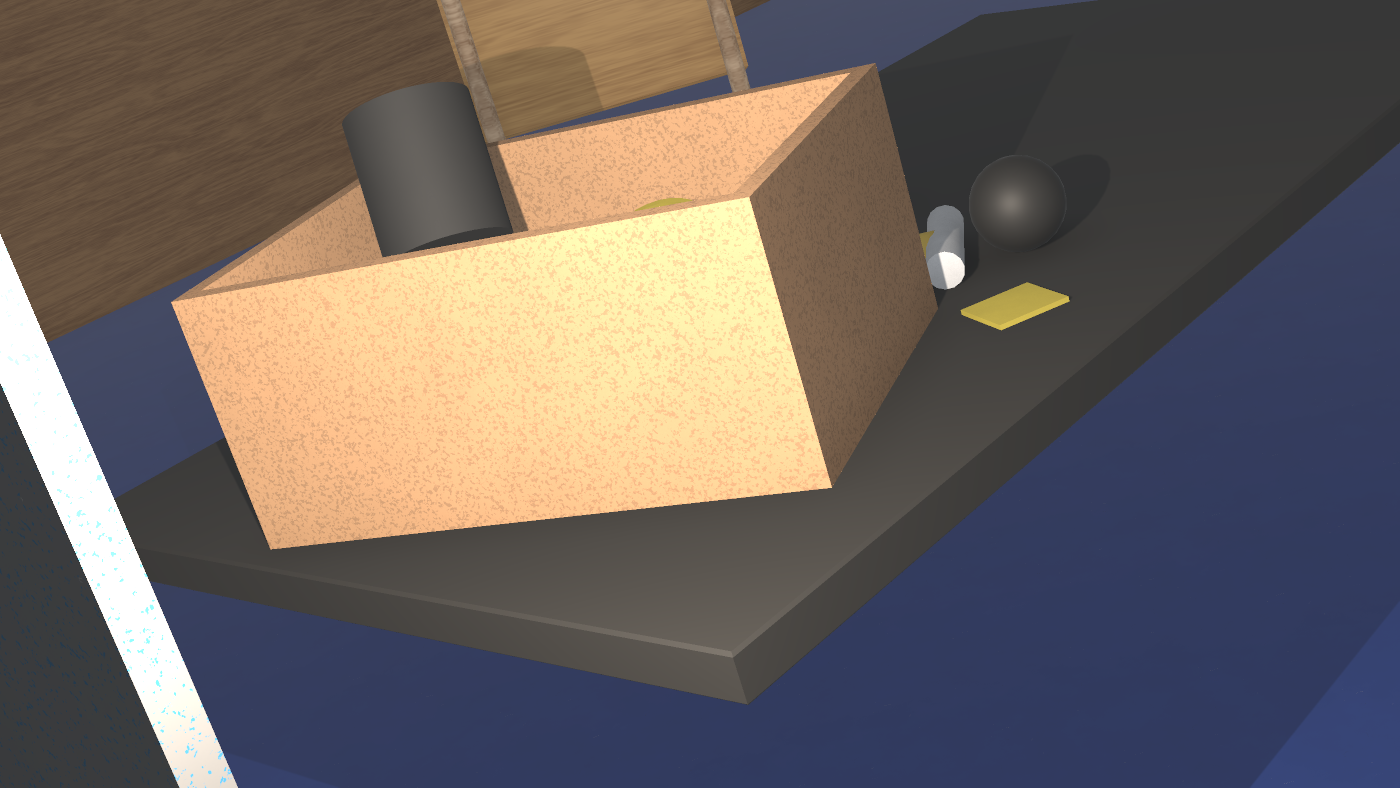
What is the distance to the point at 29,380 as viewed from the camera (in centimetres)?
62.3

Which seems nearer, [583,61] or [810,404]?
[810,404]

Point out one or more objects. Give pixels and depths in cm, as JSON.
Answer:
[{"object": "mug", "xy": [425, 169], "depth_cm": 118.8}]

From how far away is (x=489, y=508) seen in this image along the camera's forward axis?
3.671ft

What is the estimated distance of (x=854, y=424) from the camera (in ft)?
3.54

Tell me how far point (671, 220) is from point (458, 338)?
0.514 ft

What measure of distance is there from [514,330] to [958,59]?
1000mm

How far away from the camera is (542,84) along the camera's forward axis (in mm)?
2858

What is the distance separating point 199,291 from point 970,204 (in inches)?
20.45

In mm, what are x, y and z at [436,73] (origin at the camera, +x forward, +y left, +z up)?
(5622, 784, 954)

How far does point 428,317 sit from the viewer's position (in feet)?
3.53

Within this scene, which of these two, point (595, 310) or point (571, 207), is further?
point (571, 207)

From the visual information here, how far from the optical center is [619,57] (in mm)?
2847

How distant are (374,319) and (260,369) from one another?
9.2 centimetres

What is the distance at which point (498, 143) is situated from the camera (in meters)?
1.30

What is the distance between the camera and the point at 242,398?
114.7cm

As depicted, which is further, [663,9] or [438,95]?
[663,9]

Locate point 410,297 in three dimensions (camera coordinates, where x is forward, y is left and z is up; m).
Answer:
(1.074, 0.165, 0.055)
